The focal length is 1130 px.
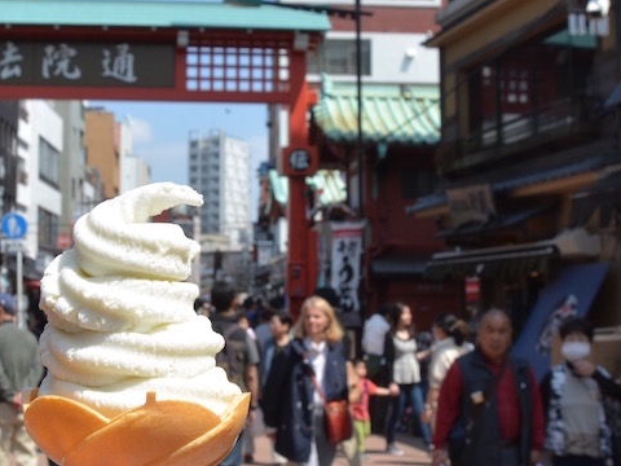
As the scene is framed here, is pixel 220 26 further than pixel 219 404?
Yes

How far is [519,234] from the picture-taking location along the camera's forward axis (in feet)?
66.5

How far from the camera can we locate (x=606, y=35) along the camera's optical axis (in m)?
17.2

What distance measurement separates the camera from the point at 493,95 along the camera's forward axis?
21942mm

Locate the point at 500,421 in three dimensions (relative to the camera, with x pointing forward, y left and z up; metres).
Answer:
(7.77, -1.27, -1.27)

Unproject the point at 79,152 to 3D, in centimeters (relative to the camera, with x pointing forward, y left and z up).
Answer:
(7113, 1476, 516)

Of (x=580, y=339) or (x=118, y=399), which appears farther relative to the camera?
(x=580, y=339)

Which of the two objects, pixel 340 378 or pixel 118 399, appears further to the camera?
pixel 340 378

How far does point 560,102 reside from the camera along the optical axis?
18.8 m

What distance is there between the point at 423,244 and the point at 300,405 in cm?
2075

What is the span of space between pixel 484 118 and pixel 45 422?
2088 cm

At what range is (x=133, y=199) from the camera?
2.14m

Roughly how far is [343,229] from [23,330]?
1057cm

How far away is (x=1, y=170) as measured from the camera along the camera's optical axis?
47.4m

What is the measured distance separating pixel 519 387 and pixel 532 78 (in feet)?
43.5

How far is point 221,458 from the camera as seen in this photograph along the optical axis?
80.3 inches

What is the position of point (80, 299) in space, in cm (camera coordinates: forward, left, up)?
(209, 43, -12)

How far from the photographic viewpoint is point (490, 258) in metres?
19.7

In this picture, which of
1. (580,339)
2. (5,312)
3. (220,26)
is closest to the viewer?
(580,339)

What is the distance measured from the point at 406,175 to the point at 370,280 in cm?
320

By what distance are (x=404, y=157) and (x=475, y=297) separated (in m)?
9.25

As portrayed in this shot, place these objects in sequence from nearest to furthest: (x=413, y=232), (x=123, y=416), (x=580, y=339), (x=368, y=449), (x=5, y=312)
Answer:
(x=123, y=416)
(x=580, y=339)
(x=5, y=312)
(x=368, y=449)
(x=413, y=232)

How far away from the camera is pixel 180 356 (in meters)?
2.11
